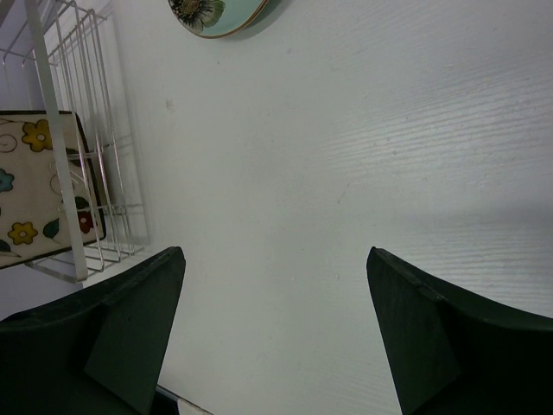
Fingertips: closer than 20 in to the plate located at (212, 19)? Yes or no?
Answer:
Yes.
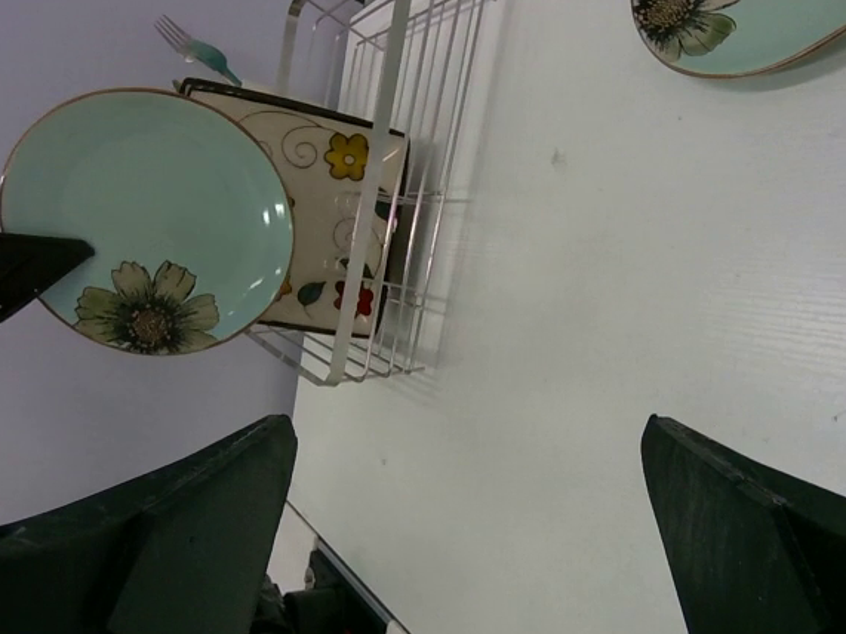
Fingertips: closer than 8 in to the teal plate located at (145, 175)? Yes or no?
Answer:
No.
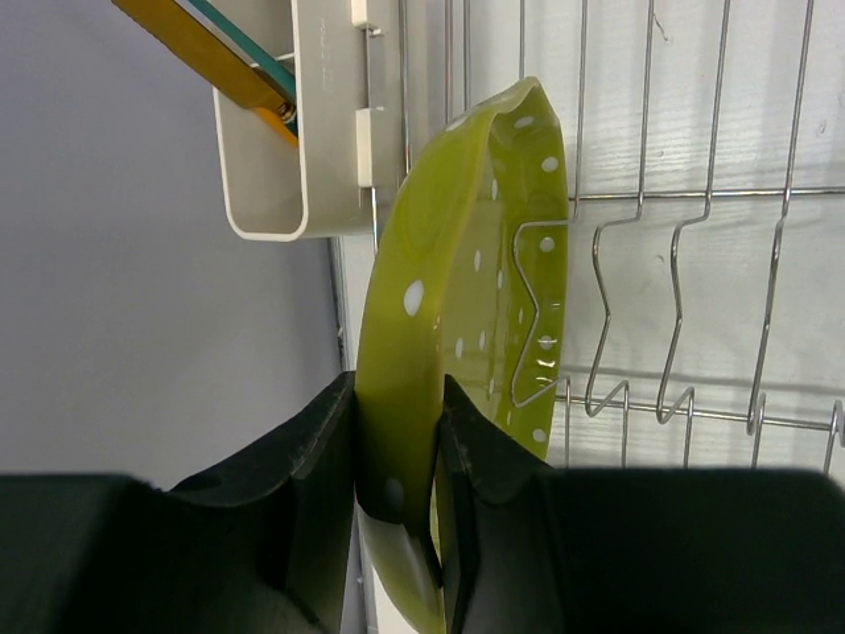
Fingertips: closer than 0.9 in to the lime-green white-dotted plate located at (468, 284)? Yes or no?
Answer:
No.
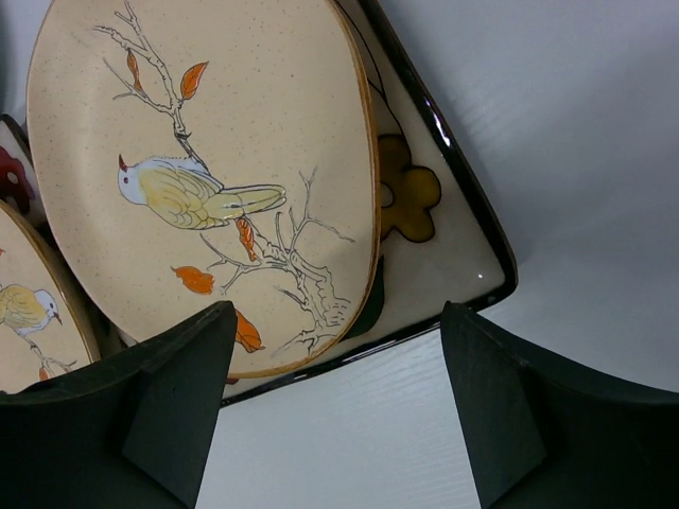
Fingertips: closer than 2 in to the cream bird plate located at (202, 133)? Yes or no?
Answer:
No.
